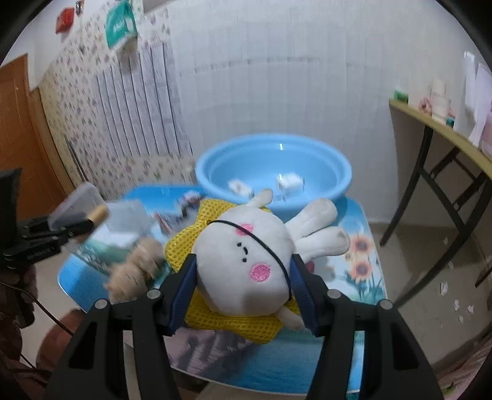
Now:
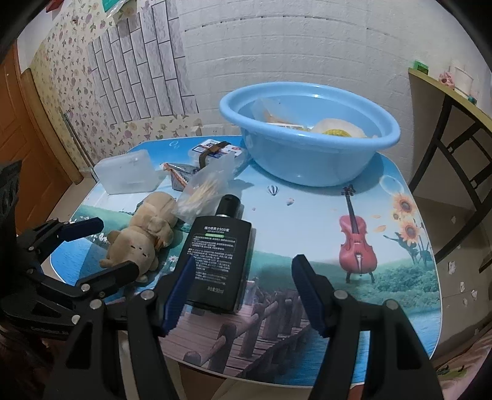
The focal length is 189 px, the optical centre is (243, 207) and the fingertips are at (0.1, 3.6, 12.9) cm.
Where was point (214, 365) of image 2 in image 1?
[181, 365]
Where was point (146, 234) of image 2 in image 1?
[138, 269]
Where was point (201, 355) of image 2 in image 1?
[172, 357]
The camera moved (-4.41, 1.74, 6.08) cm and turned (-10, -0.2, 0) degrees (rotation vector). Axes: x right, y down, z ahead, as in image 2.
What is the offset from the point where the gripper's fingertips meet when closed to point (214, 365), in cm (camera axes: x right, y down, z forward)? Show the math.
Match in image 1: (181, 365)
Lens distortion: too large to triangulate
Depth by eye ≈ 11.0 cm
Right of the camera ≈ -2.3 cm
Down from the camera ≈ 12.6 cm
Offset = (right, down, depth) - fingertips = (-2.3, 12.6, 11.0) - (0.1, 3.6, 12.9) = (-2.4, 9.0, -1.9) cm
Is that point where the fingertips would close? no
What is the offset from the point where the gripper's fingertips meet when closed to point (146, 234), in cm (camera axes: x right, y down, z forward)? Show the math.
Match in image 1: (138, 269)
Lens distortion: too large to triangulate
Depth by eye ≈ 16.1 cm
Right of the camera ≈ -9.2 cm
Down from the camera ≈ 2.6 cm
Offset = (right, down, depth) - fingertips = (-9.2, 2.6, 16.1) - (0.1, 3.6, 12.9) = (-9.3, -1.0, 3.2) cm
Is that point where the fingertips would close? no
